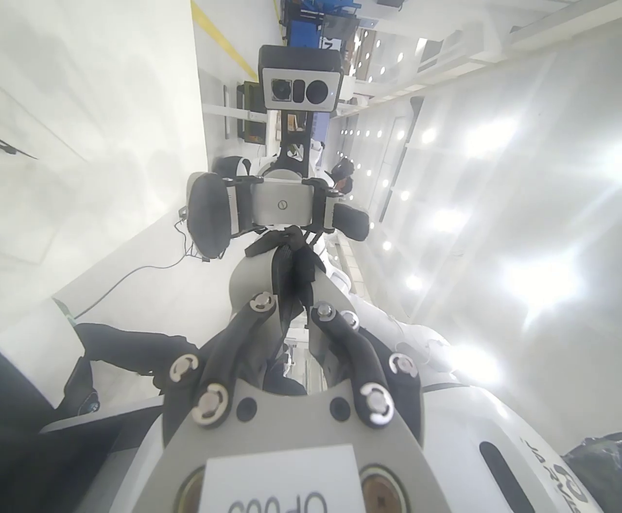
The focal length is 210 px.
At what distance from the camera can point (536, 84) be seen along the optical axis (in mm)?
3451

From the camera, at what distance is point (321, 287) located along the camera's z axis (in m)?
0.108

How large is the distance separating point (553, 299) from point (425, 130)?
13.813 feet

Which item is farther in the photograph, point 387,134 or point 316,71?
point 387,134

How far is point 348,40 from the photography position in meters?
4.560

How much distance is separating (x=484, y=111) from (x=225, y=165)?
5.033m

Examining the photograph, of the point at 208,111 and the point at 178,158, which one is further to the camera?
the point at 208,111

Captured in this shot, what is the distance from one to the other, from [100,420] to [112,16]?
2.021ft

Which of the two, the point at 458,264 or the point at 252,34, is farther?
the point at 458,264

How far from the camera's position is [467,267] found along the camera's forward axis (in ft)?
14.006

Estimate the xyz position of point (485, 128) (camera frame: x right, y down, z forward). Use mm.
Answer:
(3502, -2379, 4078)

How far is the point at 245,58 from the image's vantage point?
99.29 inches

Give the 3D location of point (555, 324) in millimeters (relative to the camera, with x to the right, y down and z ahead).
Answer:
(3740, 1013, 3163)

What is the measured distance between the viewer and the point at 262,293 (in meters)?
0.098

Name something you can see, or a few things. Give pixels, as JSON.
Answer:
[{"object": "thin black strap", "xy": [16, 149]}]

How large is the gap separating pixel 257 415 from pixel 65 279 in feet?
0.918

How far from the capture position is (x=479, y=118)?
416.7 cm

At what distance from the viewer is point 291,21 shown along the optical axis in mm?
4187
